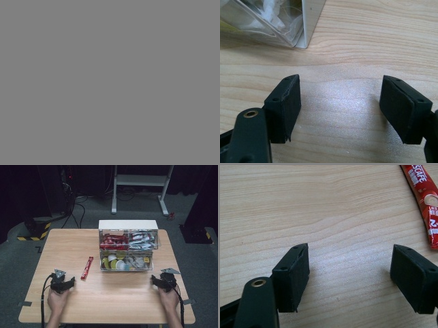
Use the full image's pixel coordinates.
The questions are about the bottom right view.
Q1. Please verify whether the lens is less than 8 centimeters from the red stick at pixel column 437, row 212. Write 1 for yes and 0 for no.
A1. 0

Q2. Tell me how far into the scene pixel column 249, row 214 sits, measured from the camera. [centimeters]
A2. 14.1 centimeters

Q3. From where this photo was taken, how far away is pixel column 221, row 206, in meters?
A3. 0.148 meters

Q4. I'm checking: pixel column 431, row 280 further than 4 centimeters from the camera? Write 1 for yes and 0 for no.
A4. 1

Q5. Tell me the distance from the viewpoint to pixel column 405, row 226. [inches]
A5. 5.1 inches

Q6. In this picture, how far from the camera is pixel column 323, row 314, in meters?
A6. 0.097 meters

